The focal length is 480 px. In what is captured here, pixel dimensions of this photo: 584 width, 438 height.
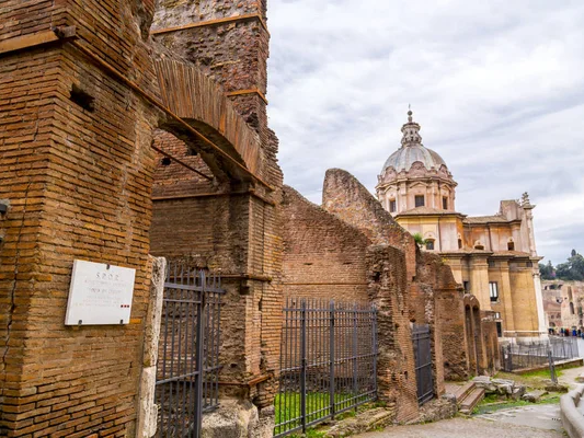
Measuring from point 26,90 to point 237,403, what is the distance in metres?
4.82

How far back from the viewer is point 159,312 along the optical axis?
4599mm

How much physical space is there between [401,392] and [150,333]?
8.36 meters

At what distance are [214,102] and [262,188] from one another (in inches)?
70.9

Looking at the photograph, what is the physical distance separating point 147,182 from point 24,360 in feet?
6.33

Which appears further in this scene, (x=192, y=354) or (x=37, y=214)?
(x=192, y=354)

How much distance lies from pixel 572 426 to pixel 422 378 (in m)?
4.11

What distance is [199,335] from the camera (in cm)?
592

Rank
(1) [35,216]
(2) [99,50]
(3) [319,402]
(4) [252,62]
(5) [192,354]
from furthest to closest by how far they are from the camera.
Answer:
(3) [319,402] → (4) [252,62] → (5) [192,354] → (2) [99,50] → (1) [35,216]

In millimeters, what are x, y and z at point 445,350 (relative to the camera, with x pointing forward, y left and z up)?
(18658, -5938, -5113)

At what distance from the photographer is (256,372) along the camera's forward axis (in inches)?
273

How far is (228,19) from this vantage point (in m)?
7.74

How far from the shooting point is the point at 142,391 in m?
4.22

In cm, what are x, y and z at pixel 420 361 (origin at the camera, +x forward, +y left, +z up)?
(1317, -350, -391)

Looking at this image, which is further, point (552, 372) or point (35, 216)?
point (552, 372)

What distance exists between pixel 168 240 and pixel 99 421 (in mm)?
3985

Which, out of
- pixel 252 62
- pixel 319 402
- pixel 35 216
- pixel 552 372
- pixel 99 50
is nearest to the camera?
pixel 35 216

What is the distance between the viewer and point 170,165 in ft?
25.8

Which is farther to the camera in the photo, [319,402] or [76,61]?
[319,402]

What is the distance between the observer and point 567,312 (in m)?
69.4

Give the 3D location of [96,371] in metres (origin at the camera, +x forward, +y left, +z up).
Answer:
(3.78, 1.54, -1.21)

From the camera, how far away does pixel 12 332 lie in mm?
3215

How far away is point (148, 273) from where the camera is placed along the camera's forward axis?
450 cm
